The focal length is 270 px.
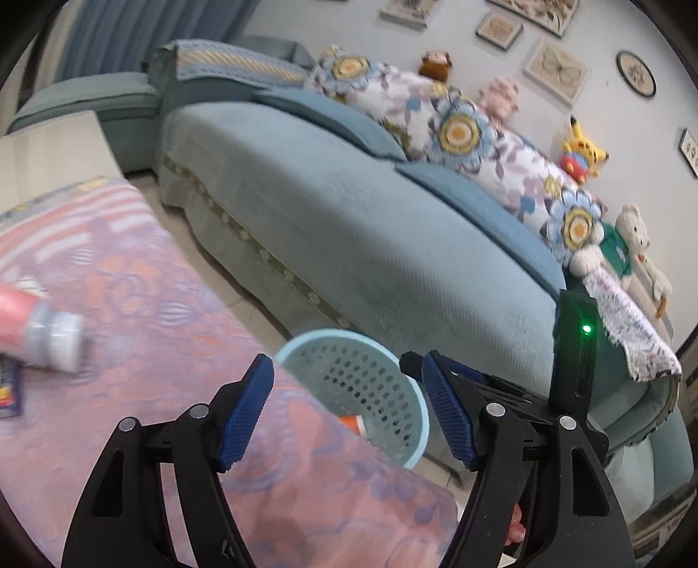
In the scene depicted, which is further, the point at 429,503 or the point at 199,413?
the point at 429,503

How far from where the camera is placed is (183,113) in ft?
2.024

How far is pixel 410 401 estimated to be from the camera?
446 mm

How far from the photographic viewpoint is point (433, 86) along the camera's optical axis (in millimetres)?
802

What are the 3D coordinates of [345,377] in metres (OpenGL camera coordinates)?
(-0.007, -0.180, -0.524)

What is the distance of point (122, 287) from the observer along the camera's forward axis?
16.7cm

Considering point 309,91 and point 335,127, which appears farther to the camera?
point 309,91

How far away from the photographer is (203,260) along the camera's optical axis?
0.758 meters

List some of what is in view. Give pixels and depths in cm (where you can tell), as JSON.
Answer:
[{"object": "pink bottle", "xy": [39, 328]}, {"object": "floral cloth", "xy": [144, 306], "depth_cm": 17.0}]

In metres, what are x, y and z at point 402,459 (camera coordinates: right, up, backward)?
(0.083, -0.269, -0.356)

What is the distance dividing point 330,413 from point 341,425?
0.013 meters

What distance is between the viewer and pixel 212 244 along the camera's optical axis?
721 mm

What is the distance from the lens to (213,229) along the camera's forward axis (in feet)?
2.272

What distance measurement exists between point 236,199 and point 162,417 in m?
0.589

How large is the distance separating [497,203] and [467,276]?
0.450 meters

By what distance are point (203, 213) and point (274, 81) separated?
70.3 cm

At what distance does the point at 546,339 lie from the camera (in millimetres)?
458

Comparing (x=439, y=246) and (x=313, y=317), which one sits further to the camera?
(x=313, y=317)
